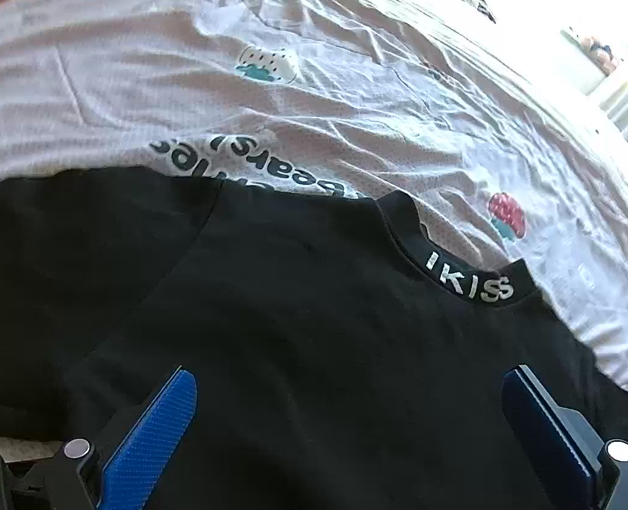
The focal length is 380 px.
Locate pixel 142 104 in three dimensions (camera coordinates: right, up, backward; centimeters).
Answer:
(-13.0, 11.2, -24.4)

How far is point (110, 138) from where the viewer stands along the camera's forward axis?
0.706ft

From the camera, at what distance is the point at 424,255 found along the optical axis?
255 mm

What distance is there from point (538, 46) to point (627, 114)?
87.2 centimetres

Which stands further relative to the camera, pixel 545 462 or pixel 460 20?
pixel 460 20

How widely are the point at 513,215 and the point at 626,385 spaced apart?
24.6 cm

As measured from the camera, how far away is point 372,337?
8.12 inches

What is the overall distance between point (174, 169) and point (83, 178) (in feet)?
0.20

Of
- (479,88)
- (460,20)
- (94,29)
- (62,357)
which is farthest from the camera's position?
(460,20)

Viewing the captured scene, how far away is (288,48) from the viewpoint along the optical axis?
35.8cm

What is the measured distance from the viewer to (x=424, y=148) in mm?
338

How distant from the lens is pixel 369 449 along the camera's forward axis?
0.557 feet

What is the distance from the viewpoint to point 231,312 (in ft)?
0.59

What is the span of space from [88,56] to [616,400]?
600 mm

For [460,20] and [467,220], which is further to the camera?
[460,20]

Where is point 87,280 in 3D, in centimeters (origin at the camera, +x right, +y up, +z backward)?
(-10.6, -1.1, -15.3)

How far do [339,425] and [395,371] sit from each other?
0.156 feet

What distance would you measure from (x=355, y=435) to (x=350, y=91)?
0.32m

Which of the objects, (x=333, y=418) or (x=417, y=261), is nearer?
(x=333, y=418)

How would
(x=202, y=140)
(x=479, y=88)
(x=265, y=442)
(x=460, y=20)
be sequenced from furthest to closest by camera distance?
(x=460, y=20), (x=479, y=88), (x=202, y=140), (x=265, y=442)

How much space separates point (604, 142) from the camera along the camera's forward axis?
37.95 inches

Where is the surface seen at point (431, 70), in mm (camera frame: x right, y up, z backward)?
(160, 260, -463)

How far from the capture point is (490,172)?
395mm
